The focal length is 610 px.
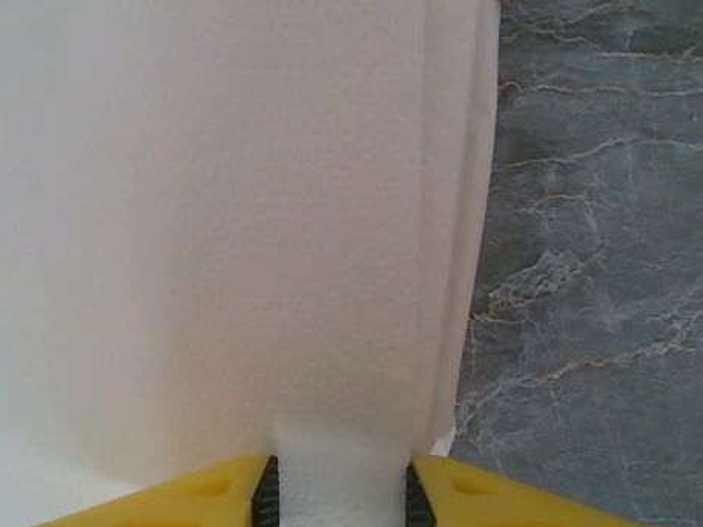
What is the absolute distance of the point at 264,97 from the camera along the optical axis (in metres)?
0.099

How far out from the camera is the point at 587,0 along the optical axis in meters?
0.121

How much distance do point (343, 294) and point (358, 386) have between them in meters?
0.015

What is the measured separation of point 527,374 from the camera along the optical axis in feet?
0.459

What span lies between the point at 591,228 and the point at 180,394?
0.300ft

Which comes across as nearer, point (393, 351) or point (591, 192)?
point (393, 351)

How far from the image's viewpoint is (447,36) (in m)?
0.097

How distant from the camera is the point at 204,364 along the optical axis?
10.8 centimetres

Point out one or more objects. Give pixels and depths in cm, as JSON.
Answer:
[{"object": "bench", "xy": [648, 272], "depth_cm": 13.1}]

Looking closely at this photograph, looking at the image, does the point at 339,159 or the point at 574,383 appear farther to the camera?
the point at 574,383

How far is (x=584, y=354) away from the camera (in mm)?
137

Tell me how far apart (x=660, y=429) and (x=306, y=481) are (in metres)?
0.086

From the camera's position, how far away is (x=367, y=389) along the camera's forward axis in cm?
9.8

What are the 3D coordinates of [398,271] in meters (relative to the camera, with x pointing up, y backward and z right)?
(-0.001, -0.098, 0.008)

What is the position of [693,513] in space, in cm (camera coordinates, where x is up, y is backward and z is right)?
(-5.8, -14.2, 7.9)

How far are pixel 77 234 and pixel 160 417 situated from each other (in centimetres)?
3.8

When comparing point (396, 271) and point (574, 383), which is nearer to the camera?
point (396, 271)

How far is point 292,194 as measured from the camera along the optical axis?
10.0 centimetres
